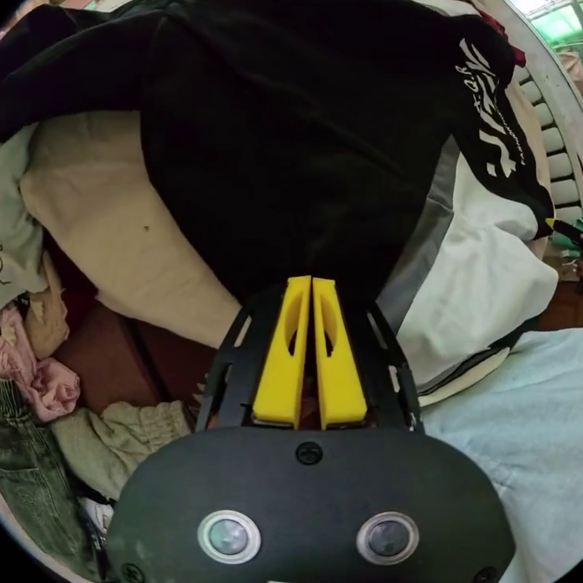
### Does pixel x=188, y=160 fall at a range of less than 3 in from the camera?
no

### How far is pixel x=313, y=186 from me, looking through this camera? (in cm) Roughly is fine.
15 cm

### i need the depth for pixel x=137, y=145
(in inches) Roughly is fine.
6 in

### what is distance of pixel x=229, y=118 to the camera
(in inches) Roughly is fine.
5 in

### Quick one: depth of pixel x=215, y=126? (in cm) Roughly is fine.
12 cm

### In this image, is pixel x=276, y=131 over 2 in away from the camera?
yes

